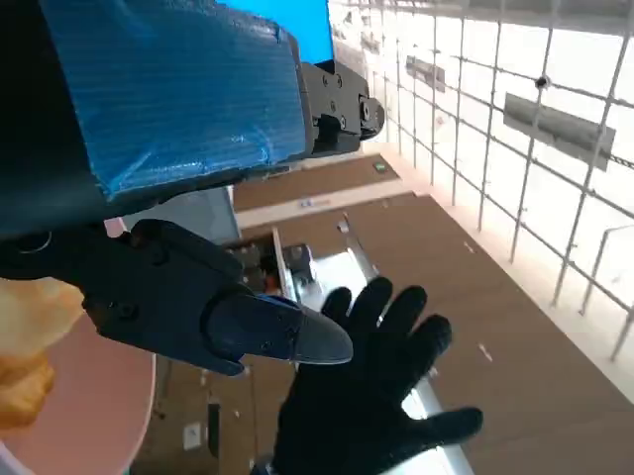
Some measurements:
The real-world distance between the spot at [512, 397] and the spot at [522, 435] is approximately 0.2 m.
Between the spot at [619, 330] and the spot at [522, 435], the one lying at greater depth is the spot at [619, 330].
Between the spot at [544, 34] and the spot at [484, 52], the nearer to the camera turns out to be the spot at [544, 34].
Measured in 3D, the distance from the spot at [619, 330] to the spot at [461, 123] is 2.3 m.
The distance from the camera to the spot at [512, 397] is 2.2 m.
